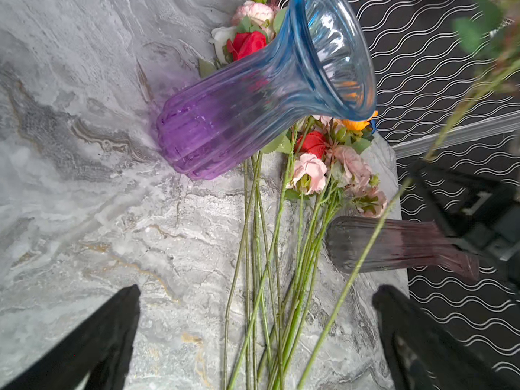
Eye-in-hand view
Prompt: Someone says the vase near x=311, y=74 is farther from the camera than the pale pink bloom near x=308, y=164. Are they right?
(A) yes
(B) no
Response: B

Prompt: If a flash went off at the camera, which object would its light reach first, the vase near x=311, y=74 or the pale pink bloom near x=308, y=164?
(A) the pale pink bloom
(B) the vase
Response: B

